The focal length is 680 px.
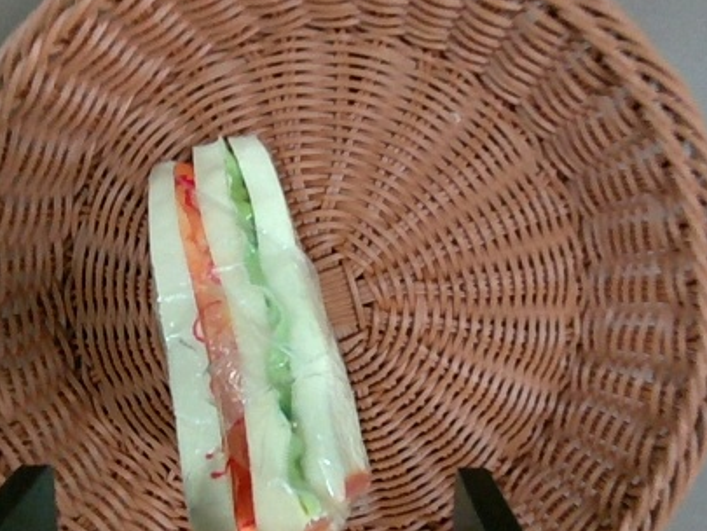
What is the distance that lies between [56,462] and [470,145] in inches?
8.21

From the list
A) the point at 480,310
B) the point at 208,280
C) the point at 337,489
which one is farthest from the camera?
the point at 480,310

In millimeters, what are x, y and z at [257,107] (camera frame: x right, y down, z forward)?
(-38, -63, 267)

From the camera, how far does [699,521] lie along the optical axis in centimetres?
31.5

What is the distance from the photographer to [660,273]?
251mm

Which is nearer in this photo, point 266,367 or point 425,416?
point 266,367

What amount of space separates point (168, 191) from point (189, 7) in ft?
0.221

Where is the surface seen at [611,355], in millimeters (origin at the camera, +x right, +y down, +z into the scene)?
(101, 35, 273)

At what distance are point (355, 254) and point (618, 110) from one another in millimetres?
110

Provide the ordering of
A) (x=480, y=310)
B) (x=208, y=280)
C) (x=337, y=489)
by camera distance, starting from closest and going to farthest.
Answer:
(x=337, y=489) → (x=208, y=280) → (x=480, y=310)

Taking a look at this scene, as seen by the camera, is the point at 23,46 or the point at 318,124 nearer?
the point at 23,46

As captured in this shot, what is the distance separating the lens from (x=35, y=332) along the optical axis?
10.54 inches

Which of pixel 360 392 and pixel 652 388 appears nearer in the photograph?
pixel 652 388

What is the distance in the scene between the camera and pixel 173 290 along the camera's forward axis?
0.712 feet

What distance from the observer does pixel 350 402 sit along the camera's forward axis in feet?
0.692

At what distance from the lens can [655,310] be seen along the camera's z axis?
256 mm

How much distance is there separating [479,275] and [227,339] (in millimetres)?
113

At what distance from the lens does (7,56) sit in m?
0.224

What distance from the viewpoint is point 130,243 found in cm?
27.3

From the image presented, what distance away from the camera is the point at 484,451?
28.9 cm

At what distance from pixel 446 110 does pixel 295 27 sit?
6.8cm

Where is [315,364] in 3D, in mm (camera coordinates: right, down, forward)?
(-12, 30, 206)
